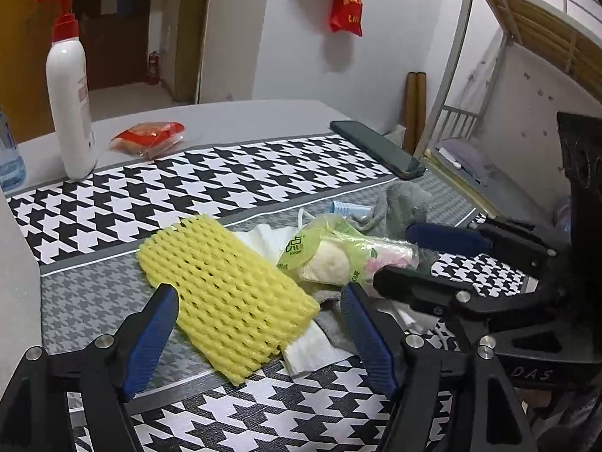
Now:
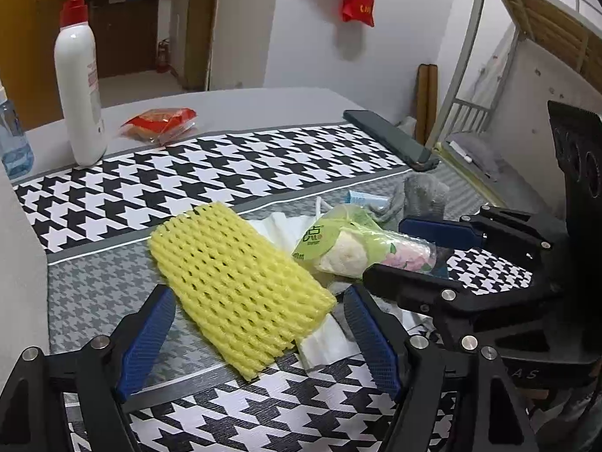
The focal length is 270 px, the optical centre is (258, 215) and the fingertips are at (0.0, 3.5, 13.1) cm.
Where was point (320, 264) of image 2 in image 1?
[303, 273]
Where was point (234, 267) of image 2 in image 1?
[219, 277]
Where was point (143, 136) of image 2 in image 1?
[132, 150]
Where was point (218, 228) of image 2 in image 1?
[204, 239]
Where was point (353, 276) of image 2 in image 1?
[337, 283]
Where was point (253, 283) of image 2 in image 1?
[238, 292]
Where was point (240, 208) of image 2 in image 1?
[226, 220]
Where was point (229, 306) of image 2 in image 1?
[215, 314]
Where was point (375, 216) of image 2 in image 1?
[358, 225]
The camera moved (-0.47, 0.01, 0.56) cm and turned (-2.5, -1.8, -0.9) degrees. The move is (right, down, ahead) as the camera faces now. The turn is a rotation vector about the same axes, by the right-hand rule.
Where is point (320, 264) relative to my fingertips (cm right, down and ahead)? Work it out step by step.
In image 1: (303, 273)
Lens distortion: small
Corrected for the turn = (303, 273) rotated by (2.5, 1.8, 0.9) degrees = (311, 262)
Parallax in x = 311 − 320 = -9 px, too small to triangulate
Depth ≈ 15.1 cm
Right of the camera ≈ 3.5 cm
Down from the camera ≈ 2.9 cm
From the fingertips = (right, down, depth) − fingertips = (3.5, 2.9, 15.1) − (0.0, 3.5, 13.1) = (3.5, -0.6, 2.0) cm
If I closed now, would that point be between the fingertips? no
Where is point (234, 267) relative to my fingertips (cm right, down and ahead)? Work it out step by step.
In image 1: (219, 277)
Lens distortion: small
Corrected for the turn = (219, 277) rotated by (2.5, 1.8, 0.9) degrees = (227, 264)
Parallax in x = 227 − 234 = -7 px, too small to triangulate
Depth ≈ 14.9 cm
Right of the camera = (x − centre x) × depth ÷ focal length = (234 − 258) × 14.9 ÷ 270 = -1.3 cm
Down from the camera = (y − centre y) × depth ÷ focal length = (267 − 215) × 14.9 ÷ 270 = 2.9 cm
From the fingertips = (right, down, depth) − fingertips = (-1.3, 2.9, 14.9) − (0.0, 3.5, 13.1) = (-1.3, -0.6, 1.8) cm
If I closed now, would that point be between the fingertips? no
